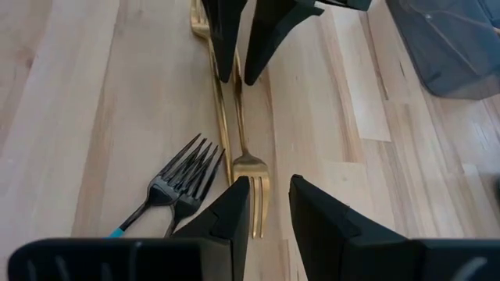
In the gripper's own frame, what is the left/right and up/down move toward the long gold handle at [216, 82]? 4.0 centimetres to the left, 2.7 centimetres up
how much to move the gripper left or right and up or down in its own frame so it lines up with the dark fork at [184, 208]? 5.5 centimetres to the left, 4.8 centimetres down
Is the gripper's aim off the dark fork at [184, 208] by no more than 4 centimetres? No
